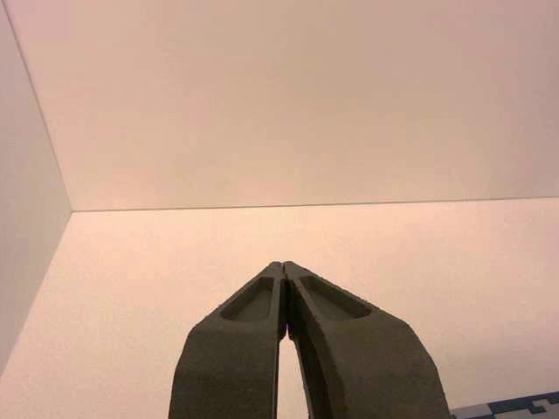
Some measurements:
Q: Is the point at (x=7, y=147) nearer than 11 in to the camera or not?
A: no
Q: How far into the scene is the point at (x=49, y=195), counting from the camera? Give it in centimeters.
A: 56.8 cm from the camera.
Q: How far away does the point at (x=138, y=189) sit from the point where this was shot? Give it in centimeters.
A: Maybe 64.8 cm.
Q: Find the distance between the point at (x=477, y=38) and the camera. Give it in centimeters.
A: The point at (x=477, y=38) sits about 56.0 cm away.
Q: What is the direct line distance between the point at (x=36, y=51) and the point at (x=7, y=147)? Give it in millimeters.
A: About 139 mm apart.
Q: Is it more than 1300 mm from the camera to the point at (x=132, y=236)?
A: no
